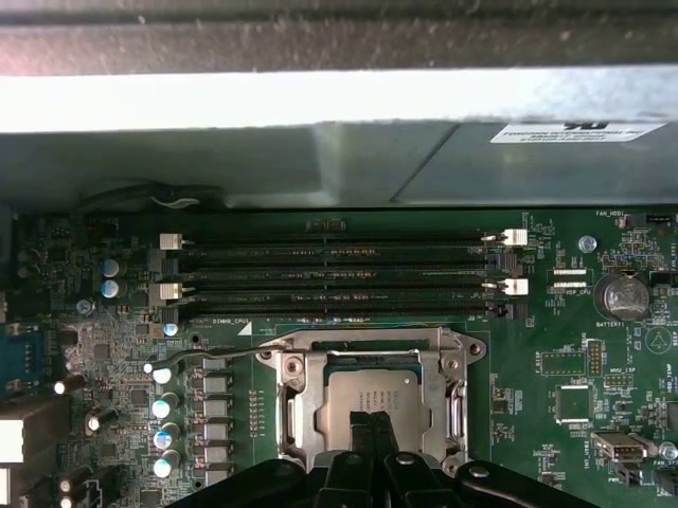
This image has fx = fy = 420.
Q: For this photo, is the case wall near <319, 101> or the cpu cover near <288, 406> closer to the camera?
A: The case wall is nearer.
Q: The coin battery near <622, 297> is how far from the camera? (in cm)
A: That's 18.3 centimetres.
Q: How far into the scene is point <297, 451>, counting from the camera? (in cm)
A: Around 18.2 centimetres.
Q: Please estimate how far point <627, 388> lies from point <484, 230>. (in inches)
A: Close to 3.9 inches.
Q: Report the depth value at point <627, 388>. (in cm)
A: I'd say 18.9 centimetres.
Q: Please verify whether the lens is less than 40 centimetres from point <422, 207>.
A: yes
